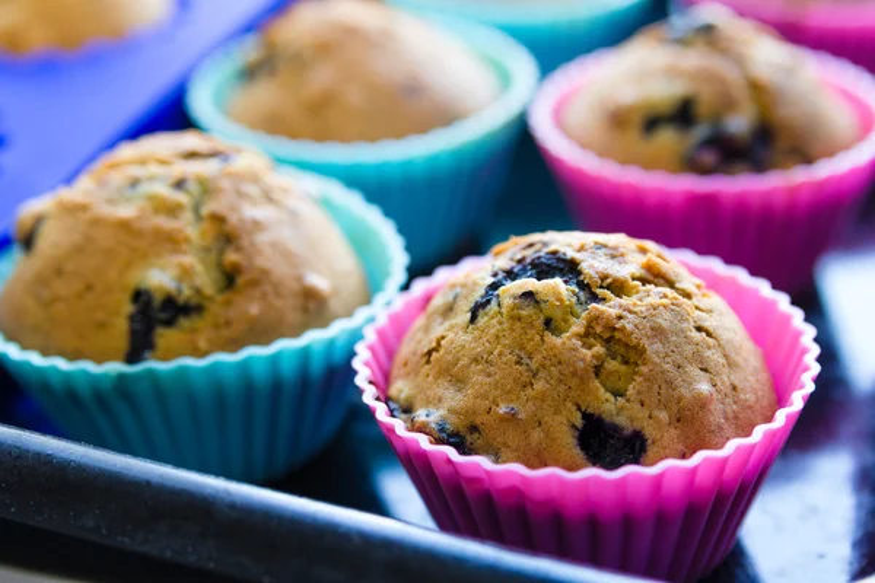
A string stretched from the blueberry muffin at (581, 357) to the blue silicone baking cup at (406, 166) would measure 11.0cm.
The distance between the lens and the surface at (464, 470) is 23.6cm.
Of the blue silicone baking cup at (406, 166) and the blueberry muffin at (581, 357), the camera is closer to the blueberry muffin.
